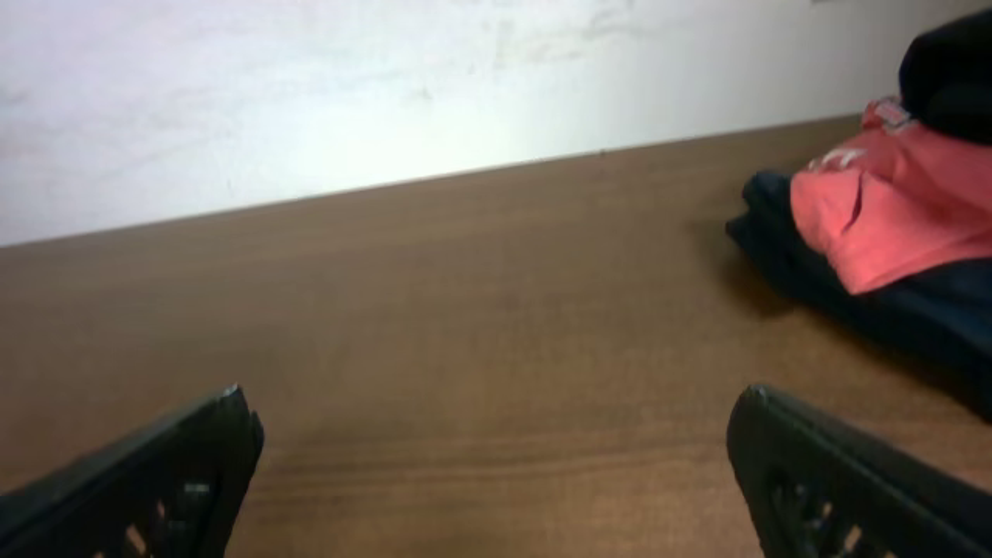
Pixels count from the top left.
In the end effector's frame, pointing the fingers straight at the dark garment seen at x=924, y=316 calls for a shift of 22.1 centimeters to the right and 5.3 centimeters down.
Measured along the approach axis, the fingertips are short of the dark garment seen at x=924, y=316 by 15.4 centimeters.
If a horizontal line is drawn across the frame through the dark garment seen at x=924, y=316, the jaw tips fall below it.
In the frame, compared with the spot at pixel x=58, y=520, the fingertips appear higher.
